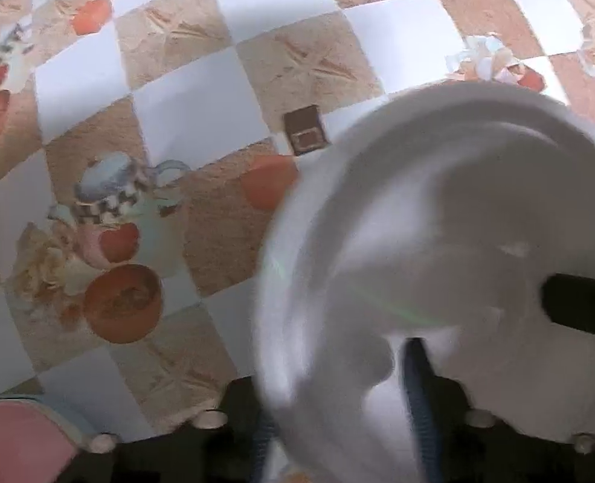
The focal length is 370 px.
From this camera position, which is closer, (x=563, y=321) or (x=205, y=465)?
(x=205, y=465)

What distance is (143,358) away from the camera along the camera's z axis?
180 mm

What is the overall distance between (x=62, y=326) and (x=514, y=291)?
228 millimetres

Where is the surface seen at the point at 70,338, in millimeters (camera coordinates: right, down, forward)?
(-132, 53, 180)

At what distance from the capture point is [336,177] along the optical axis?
0.283ft

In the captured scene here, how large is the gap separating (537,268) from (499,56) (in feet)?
0.486

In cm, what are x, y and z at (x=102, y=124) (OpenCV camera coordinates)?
(-11.2, -6.6, 18.4)

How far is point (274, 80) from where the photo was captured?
0.185m

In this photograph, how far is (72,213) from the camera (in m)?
0.182

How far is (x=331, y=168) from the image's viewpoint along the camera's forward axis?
0.282 feet

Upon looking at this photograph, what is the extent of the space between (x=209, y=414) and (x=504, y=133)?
114 mm

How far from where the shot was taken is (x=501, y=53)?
0.187 m

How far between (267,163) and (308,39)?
0.249 feet

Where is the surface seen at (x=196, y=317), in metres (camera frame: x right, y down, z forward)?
(-0.052, 0.038, 0.181)

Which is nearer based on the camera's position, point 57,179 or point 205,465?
point 205,465

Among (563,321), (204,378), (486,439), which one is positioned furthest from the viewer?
(204,378)

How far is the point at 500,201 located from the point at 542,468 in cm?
8.9

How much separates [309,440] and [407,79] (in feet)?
0.594

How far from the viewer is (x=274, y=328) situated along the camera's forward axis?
88 mm

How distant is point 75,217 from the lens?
0.182 metres

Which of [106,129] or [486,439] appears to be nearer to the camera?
[486,439]

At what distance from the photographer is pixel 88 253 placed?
0.595 ft

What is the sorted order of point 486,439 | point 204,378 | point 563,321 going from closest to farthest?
point 486,439
point 563,321
point 204,378
